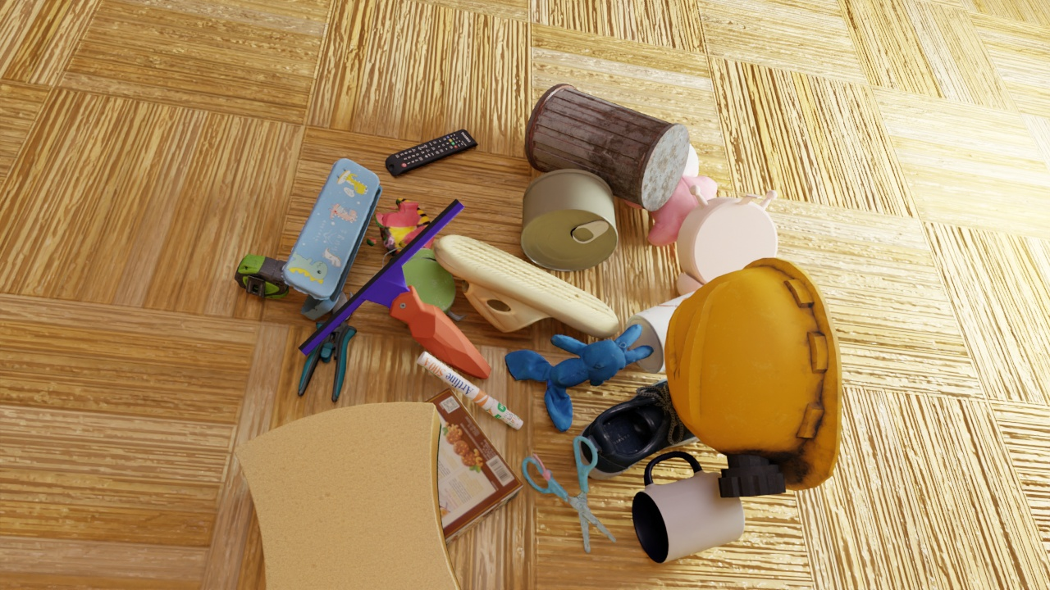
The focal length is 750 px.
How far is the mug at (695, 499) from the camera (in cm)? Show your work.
Edges: (632, 508), (743, 508)
Real span parallel to the image plane ≈ 12.4 cm
Apparent span = 743 - 632 = 111 px
Distance from the camera = focal length * real span / apparent span = 750 * 12.4 / 111 = 83.8 cm
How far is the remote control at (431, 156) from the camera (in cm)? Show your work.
Edges: (386, 168), (471, 136)
Real span parallel to the image plane ≈ 13.3 cm
Apparent span = sqrt((471 - 386)^2 + (168 - 136)^2) = 91 px
Distance from the camera = focal length * real span / apparent span = 750 * 13.3 / 91 = 109.6 cm
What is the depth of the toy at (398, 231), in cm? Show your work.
Edges: (382, 244), (427, 214)
Real span parallel to the image plane ≈ 7.0 cm
Apparent span = sqrt((427 - 382)^2 + (244 - 214)^2) = 54 px
Distance from the camera = focal length * real span / apparent span = 750 * 7.0 / 54 = 97.2 cm
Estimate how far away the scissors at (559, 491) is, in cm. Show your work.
Edges: (574, 438), (615, 541)
Real span parallel to the image plane ≈ 12.1 cm
Apparent span = sqrt((615 - 574)^2 + (541 - 438)^2) = 111 px
Distance from the camera = focal length * real span / apparent span = 750 * 12.1 / 111 = 81.8 cm
